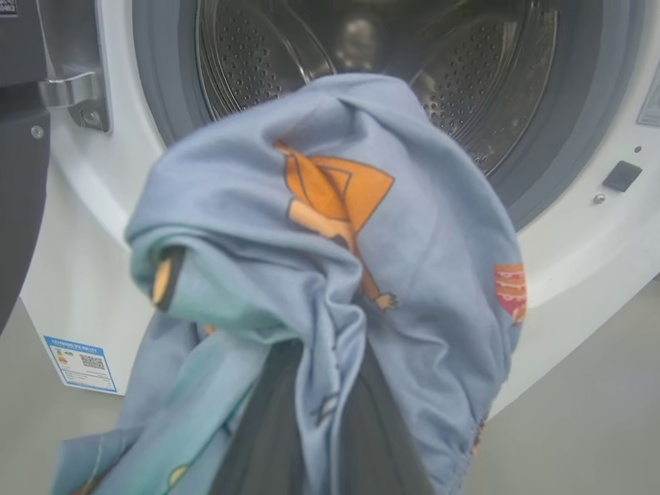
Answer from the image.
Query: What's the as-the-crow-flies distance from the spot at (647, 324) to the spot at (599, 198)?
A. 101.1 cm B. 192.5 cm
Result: A.
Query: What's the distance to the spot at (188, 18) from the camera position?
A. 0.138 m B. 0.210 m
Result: B.
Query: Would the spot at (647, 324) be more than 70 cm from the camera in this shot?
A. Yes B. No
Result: A.
